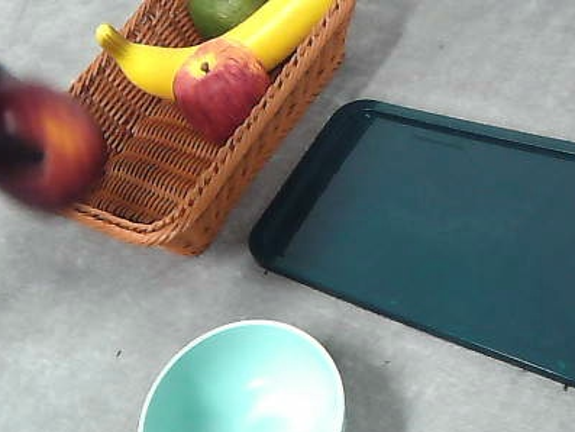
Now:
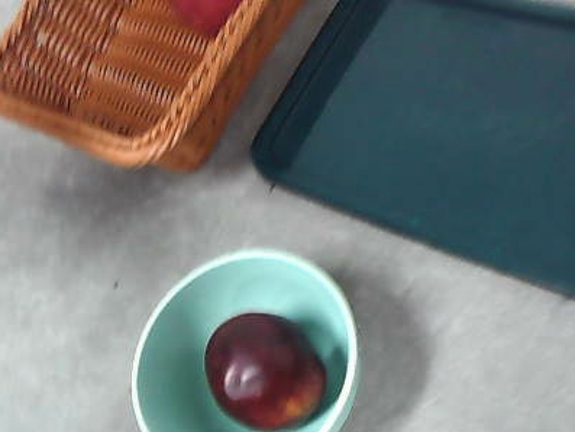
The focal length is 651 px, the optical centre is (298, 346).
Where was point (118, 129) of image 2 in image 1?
[129, 217]
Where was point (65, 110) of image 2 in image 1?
[83, 199]
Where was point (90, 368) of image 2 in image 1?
[90, 429]
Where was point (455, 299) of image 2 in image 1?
[428, 369]
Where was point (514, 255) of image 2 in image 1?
[479, 333]
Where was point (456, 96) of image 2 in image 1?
[427, 201]
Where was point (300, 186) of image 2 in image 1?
[292, 270]
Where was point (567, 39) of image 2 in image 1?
[519, 159]
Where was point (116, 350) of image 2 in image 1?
[116, 412]
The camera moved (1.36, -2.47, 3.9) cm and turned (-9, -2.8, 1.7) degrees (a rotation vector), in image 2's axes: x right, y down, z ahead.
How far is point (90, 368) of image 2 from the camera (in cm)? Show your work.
In image 1: (90, 429)
Lens distortion: small
With the camera's turn undone = (90, 429) rotated by (9, 2.8, -1.7) degrees = (127, 331)
Shift in x = 127 − 90 = 37 px
Pixels from centre = 127 − 298 = -171 px
Depth = (focal length × move right − pixels from centre × move ahead) ÷ shift = (651 × 1.36 − (-171) × 3.9) ÷ 37 = (885.36 − (-666.9)) ÷ 37 = 1552.26 ÷ 37 = 42.0 cm
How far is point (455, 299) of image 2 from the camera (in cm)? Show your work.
In image 1: (428, 369)
Lens distortion: small
With the camera's turn undone = (428, 369) rotated by (9, 2.8, -1.7) degrees = (462, 262)
Shift in y = 262 − 299 = -37 px
Pixels from centre = 262 − 346 = -84 px
Depth = (focal length × move down − pixels from centre × move ahead) ÷ shift = (651 × (-2.47) − (-84) × 3.9) ÷ (-37) = (-1607.97 − (-327.6)) ÷ (-37) = -1280.37 ÷ (-37) = 34.6 cm
